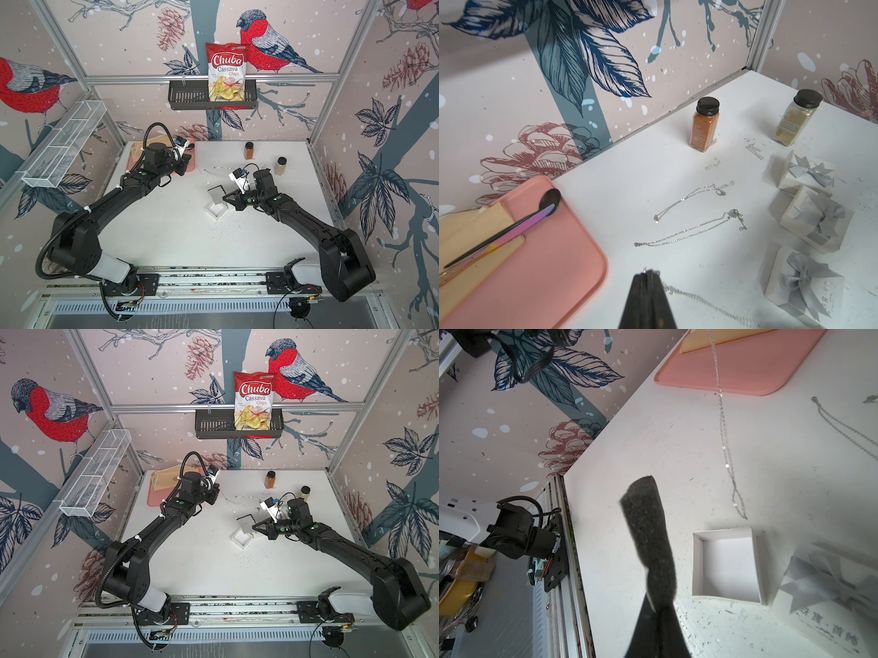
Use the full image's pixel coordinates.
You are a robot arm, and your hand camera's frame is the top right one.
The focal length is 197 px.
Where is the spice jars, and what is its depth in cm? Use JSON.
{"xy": [703, 124], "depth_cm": 39.5}
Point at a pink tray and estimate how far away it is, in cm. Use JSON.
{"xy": [536, 257], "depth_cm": 33.1}
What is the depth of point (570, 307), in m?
0.28
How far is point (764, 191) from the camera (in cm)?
37.8
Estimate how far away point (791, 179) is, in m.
0.35
